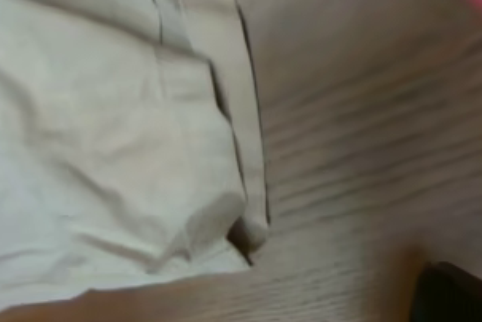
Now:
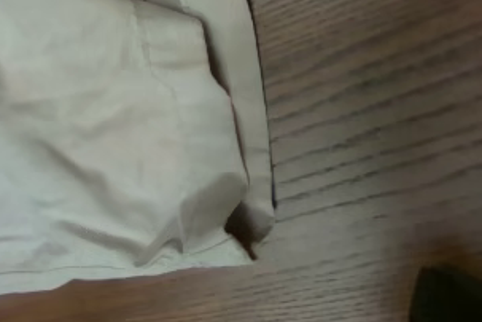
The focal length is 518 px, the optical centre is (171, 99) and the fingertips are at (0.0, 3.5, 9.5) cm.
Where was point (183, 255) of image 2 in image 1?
[190, 263]
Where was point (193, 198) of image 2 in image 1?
[198, 213]
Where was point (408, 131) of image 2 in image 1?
[378, 156]
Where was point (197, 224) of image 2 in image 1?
[202, 235]
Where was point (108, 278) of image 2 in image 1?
[121, 287]
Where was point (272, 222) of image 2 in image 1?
[266, 235]
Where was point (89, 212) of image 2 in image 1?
[106, 226]
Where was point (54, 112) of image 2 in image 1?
[79, 139]
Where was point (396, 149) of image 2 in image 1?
[370, 171]
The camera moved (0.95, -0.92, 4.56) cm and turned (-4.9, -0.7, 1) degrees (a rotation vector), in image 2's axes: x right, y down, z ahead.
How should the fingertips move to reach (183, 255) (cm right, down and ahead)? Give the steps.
In image 1: (190, 263)
Lens distortion: small
Without the rotation = (190, 263) rotated by (4.9, 0.7, -1) degrees = (198, 215)
Parallax in y = 215 − 255 = -40 px
Pixels from centre = 215 − 99 = 116 px
Depth = (focal length × move down − pixels from centre × move ahead) / parallax = (518 × (-0.92) − 116 × 4.56) / (-40) = (-476.56 − 528.96) / (-40) = -1005.52 / (-40) = 25.1 cm
Right of the camera = (x − centre x) × depth / focal length = (183 − 171) × 25.1 / 518 = 0.6 cm
Down from the camera = (y − centre y) × depth / focal length = (255 − 99) × 25.1 / 518 = 7.6 cm
Offset = (right, down, depth) − fingertips = (0.6, 7.6, 25.1) − (0.0, 3.5, 9.5) = (0.6, 4.1, 15.6) cm
Between the fingers? no
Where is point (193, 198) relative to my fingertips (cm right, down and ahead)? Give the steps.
In image 1: (198, 213)
Lens distortion: small
Without the rotation = (198, 213) rotated by (4.9, 0.7, -1) degrees = (205, 167)
Parallax in y = 167 − 198 = -31 px
Pixels from centre = 167 − 99 = 68 px
Depth = (focal length × move down − pixels from centre × move ahead) / parallax = (518 × (-0.92) − 68 × 4.56) / (-31) = (-476.56 − 310.08) / (-31) = -786.64 / (-31) = 25.4 cm
Right of the camera = (x − centre x) × depth / focal length = (193 − 171) × 25.4 / 518 = 1.1 cm
Down from the camera = (y − centre y) × depth / focal length = (198 − 99) × 25.4 / 518 = 4.9 cm
Offset = (right, down, depth) − fingertips = (1.1, 4.9, 25.4) − (0.0, 3.5, 9.5) = (1.1, 1.4, 15.9) cm
Between the fingers? no
